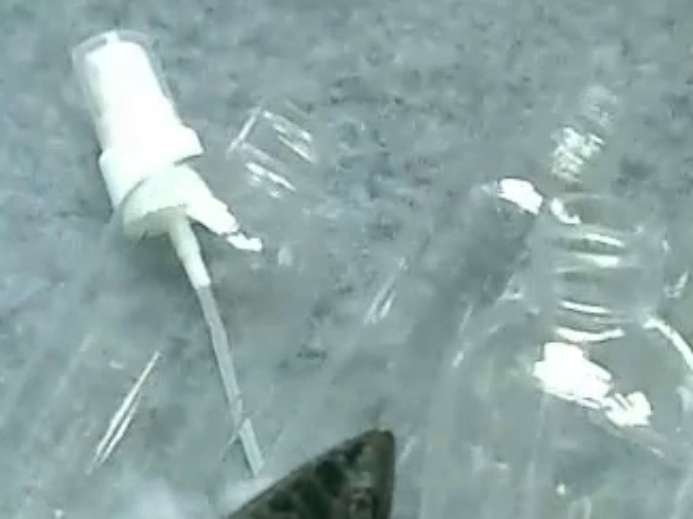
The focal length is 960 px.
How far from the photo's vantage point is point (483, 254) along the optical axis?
208 millimetres

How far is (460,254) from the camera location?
0.21 metres

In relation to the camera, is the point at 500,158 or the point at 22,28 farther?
the point at 22,28

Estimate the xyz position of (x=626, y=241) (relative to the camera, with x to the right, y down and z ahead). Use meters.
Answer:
(0.060, -0.004, 0.200)

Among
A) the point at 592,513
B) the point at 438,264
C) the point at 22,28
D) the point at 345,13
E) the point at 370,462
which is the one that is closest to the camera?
the point at 370,462

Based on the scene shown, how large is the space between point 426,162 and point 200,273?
0.06 metres

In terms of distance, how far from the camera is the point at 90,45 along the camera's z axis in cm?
25.0

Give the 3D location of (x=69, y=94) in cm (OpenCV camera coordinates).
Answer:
(-6.7, -4.0, 24.9)

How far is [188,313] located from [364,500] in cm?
11.9

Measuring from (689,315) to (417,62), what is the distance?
0.280 ft

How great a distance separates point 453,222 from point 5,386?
4.36 inches

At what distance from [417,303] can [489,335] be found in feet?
0.06

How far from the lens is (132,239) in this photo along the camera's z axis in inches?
9.20

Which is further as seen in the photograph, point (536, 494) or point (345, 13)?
point (345, 13)

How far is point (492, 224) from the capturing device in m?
0.21

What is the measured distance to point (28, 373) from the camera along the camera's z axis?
9.16 inches

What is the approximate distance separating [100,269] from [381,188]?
69 mm

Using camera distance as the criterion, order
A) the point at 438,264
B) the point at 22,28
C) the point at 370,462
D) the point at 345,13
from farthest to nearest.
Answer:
the point at 22,28 → the point at 345,13 → the point at 438,264 → the point at 370,462

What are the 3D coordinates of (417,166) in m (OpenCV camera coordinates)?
(0.016, -0.021, 0.217)

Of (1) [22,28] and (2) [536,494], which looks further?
(1) [22,28]

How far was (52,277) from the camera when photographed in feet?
0.78

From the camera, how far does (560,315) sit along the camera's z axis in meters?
0.20

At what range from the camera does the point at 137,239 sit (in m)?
0.23
